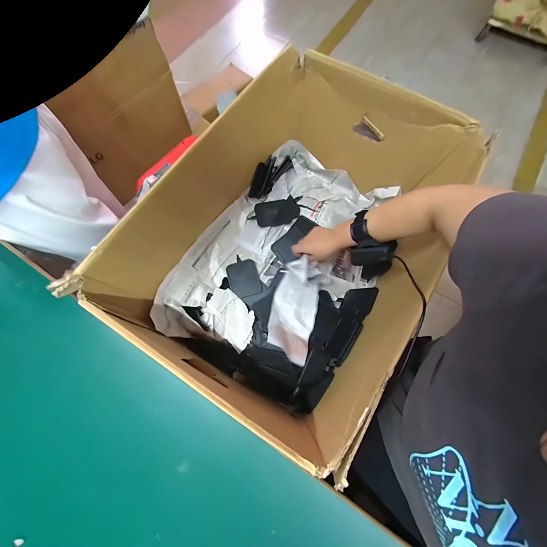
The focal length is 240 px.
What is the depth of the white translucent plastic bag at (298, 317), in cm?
56.2
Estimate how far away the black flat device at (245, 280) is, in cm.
63.8
